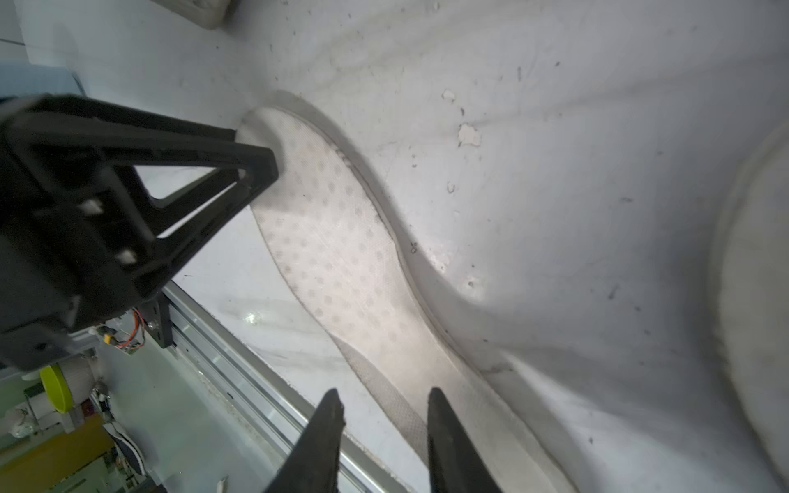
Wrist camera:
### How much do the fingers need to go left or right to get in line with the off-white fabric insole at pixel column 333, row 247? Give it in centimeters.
left: 2.7 cm

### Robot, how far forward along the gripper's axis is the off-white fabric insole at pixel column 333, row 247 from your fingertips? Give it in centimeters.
6.2 cm

